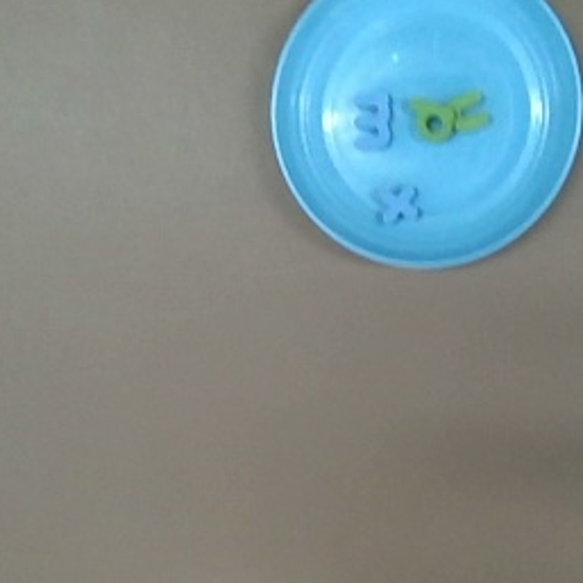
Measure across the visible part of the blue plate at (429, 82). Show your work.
Real size ~ 19.8 cm
Opposite edges: (273, 107), (581, 107)
Size in pixels = 581 - 273 = 308 px
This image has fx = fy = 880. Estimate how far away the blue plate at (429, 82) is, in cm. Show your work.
Distance = focal length * real size / size in pixels = 880 * 19.8 / 308 = 56.6 cm
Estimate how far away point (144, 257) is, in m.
0.614
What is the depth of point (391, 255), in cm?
58.6
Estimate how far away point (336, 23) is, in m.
0.565
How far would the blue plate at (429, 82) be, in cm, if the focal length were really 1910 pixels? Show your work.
Distance = focal length * real size / size in pixels = 1910 * 19.8 / 308 = 122.8 cm
